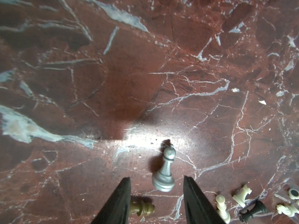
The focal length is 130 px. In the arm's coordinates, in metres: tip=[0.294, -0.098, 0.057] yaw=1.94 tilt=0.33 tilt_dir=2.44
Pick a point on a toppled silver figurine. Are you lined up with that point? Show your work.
Toppled silver figurine: pixel (165, 170)
Spot straight below the gripper: (145, 149)
Gap right in the picture ≈ 0.021 m
Gap up in the picture ≈ -0.027 m
Picture right, in the arm's axes = (cos(yaw), sin(yaw)) = (cos(1.94), sin(1.94)) = (-0.361, 0.933)
Picture up, in the arm's axes = (-sin(yaw), cos(yaw)) = (-0.933, -0.361)
Move = gap right * picture right + gap up * picture up = 0.021 * (-0.361, 0.933) + (-0.027) * (-0.933, -0.361) = (0.018, 0.029) m
Goal = tip + move = (0.294, -0.098) + (0.018, 0.029) = (0.312, -0.069) m
Distance to move = sqrt(0.018^2 + 0.029^2) = 0.034 m
Lined up (within 0.02 m)? 0.034 >= 0.02, so no
